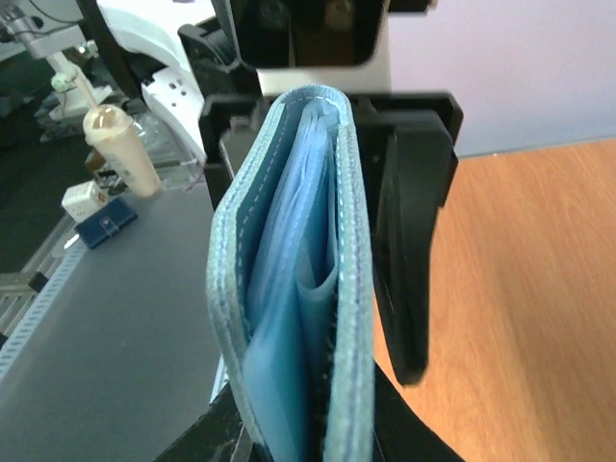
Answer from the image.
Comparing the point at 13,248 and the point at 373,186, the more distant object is the point at 13,248.
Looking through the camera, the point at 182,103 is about 0.429 metres away.
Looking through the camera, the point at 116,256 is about 0.668 metres away.
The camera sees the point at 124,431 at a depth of 0.437 metres.
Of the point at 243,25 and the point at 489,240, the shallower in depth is the point at 243,25.
